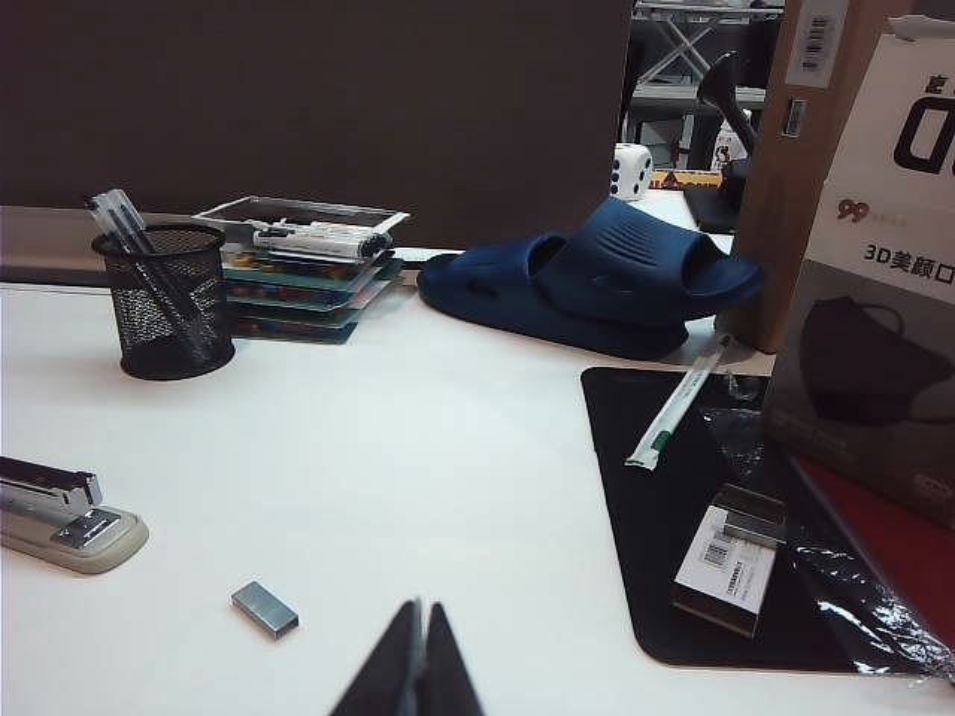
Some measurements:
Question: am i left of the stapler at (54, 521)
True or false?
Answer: false

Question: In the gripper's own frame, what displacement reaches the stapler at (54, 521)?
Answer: left by 8.2 inches / down by 6.5 inches / forward by 7.0 inches

